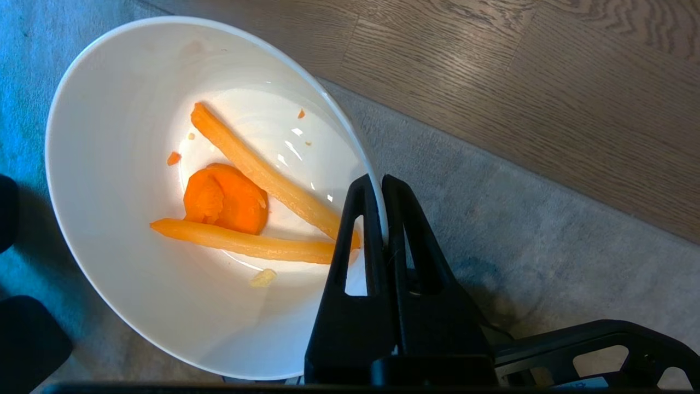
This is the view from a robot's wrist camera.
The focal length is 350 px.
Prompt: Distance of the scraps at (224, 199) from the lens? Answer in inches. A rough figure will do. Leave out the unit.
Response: 6

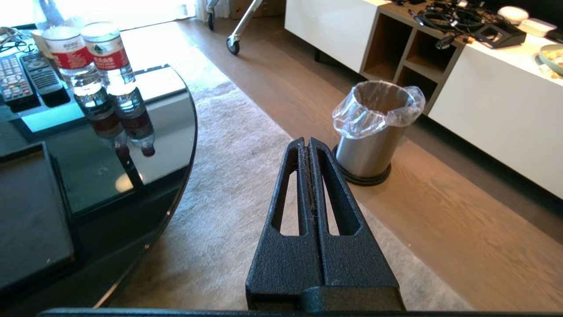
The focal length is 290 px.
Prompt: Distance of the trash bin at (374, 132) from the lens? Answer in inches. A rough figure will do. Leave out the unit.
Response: 31

